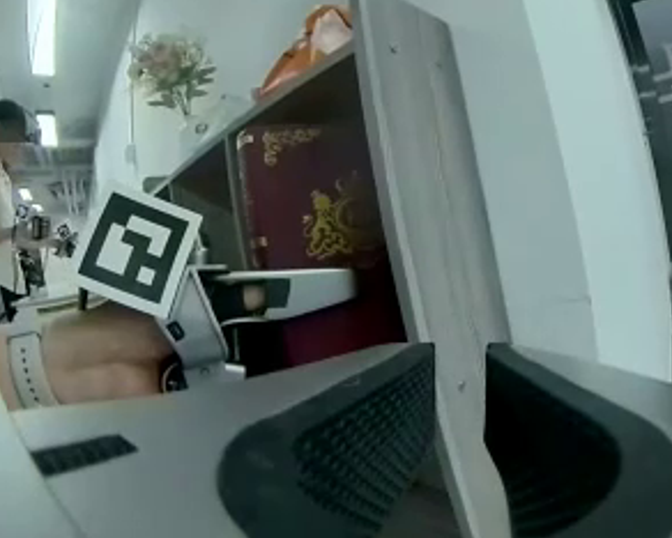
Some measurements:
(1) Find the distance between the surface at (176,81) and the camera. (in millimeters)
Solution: The depth is 667 millimeters.
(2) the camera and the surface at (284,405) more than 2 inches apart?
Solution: Yes
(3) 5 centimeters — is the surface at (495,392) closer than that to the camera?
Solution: No
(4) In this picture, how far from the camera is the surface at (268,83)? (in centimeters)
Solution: Roughly 36.8 centimeters.
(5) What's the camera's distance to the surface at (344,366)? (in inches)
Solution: Roughly 4.2 inches from the viewpoint.
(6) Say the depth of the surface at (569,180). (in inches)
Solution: Estimated at 9.5 inches.
